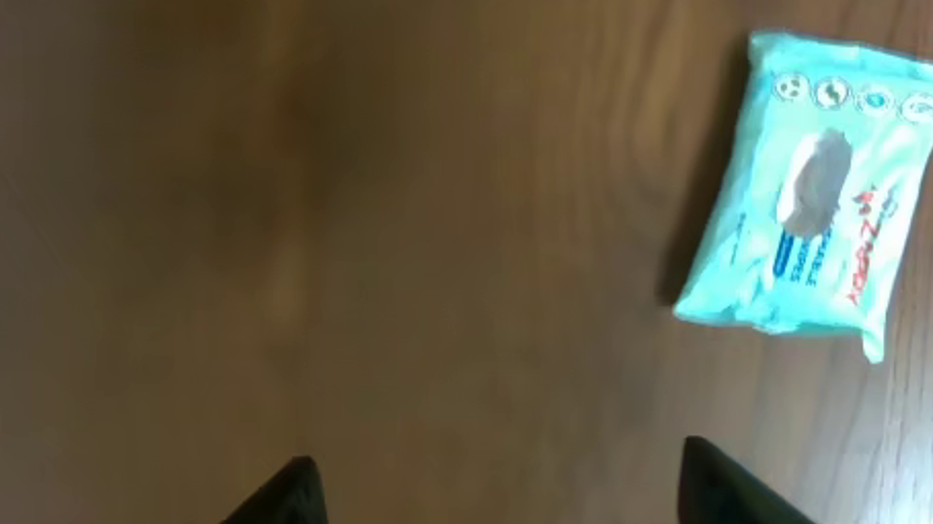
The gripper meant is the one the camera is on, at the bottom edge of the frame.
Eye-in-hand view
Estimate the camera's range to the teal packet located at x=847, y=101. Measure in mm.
270 mm
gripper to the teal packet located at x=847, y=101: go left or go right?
Right
